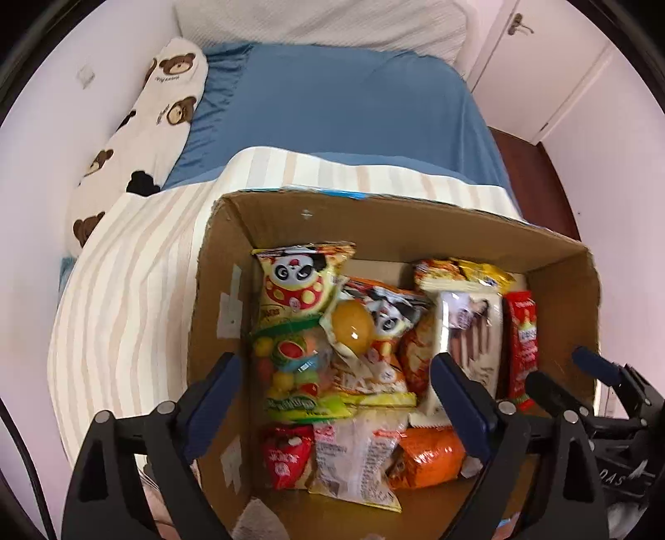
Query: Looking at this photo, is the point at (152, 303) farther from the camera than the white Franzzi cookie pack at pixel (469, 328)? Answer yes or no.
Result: yes
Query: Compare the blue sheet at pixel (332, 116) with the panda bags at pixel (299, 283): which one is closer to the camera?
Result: the panda bags
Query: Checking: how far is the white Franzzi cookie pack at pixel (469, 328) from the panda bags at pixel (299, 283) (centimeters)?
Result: about 13 centimeters
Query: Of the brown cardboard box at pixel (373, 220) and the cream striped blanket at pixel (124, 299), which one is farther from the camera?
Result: the cream striped blanket
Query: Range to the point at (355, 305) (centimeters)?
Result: about 19 centimeters
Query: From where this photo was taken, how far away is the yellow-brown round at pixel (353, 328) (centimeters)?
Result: about 18 centimeters
